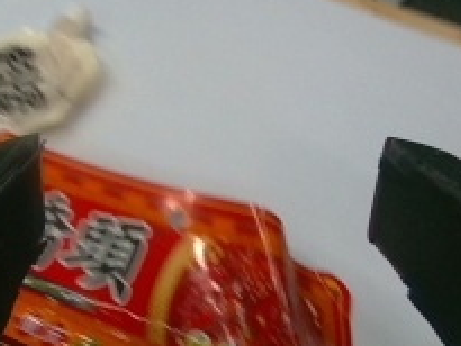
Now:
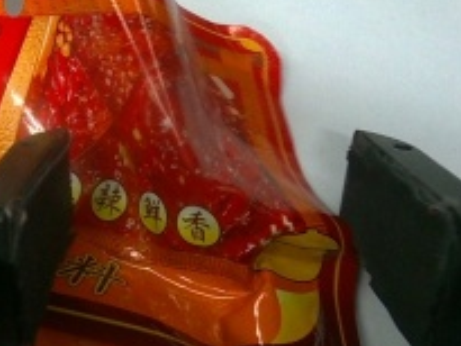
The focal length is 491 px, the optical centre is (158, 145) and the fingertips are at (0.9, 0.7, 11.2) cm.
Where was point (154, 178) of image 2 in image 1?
out of view
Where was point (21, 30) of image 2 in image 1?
[176, 235]
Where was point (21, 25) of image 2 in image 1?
[177, 233]
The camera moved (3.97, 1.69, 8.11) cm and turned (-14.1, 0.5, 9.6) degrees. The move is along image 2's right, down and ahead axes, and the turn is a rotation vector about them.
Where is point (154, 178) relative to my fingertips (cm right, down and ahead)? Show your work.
In image 1: out of view, so can't triangulate
Depth by eye: about 9.9 cm
Right of the camera = (x - centre x) * depth / focal length = (154 - 158) * 9.9 / 491 = -0.1 cm
Down from the camera = (y - centre y) * depth / focal length = (178 - 145) * 9.9 / 491 = 0.7 cm
From the fingertips = (right, down, depth) - fingertips = (-0.1, 0.7, 9.9) - (0.9, 0.7, 11.2) = (-1.0, 0.0, -1.3) cm
Between the fingers? yes
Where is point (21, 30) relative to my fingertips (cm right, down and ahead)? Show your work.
In image 1: (176, 235)
Lens distortion: small
With the camera's turn undone = (176, 235) rotated by (14.1, -0.5, -9.6) degrees = (176, 110)
Shift in x = 176 - 21 = 155 px
Pixels from centre = 176 - 158 = 18 px
Depth = (focal length * move right - pixels from centre * move ahead) / shift = (491 * 3.97 - 18 * 8.11) / 155 = (1949.27 - 145.98) / 155 = 1803.29 / 155 = 11.6 cm
Right of the camera = (x - centre x) * depth / focal length = (21 - 158) * 11.6 / 491 = -3.2 cm
Down from the camera = (y - centre y) * depth / focal length = (30 - 145) * 11.6 / 491 = -2.7 cm
From the fingertips = (right, down, depth) - fingertips = (-3.2, -2.7, 11.6) - (0.9, 0.7, 11.2) = (-4.1, -3.4, 0.4) cm
Between the fingers? no
